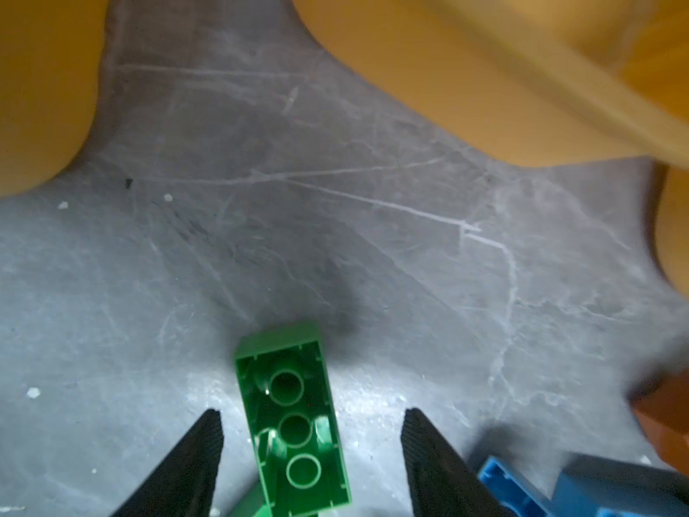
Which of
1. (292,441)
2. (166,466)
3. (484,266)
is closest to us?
(166,466)

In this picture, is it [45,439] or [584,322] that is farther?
[584,322]

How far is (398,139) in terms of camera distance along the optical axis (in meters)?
0.12

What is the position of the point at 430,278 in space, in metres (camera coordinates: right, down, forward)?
(0.037, 0.008, 0.130)

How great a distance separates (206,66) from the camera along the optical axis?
10.6 centimetres

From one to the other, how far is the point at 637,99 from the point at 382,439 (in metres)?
0.14

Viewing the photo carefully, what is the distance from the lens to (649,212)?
0.14 metres

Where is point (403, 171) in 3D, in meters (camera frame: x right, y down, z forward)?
(0.024, -0.034, 0.123)

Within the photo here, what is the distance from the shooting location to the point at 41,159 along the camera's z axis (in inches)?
3.20

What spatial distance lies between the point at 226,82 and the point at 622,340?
0.677 feet

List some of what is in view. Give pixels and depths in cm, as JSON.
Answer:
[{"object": "green brick", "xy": [294, 425], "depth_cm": 10.9}]

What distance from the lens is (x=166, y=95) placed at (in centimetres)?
10.4

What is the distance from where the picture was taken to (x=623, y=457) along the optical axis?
157 mm

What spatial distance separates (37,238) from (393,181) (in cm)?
14.3

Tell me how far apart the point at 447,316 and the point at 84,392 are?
15.8 centimetres

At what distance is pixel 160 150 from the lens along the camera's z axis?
10.6 centimetres

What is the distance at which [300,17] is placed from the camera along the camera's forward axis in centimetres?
10.6

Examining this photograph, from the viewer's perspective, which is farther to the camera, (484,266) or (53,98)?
(484,266)
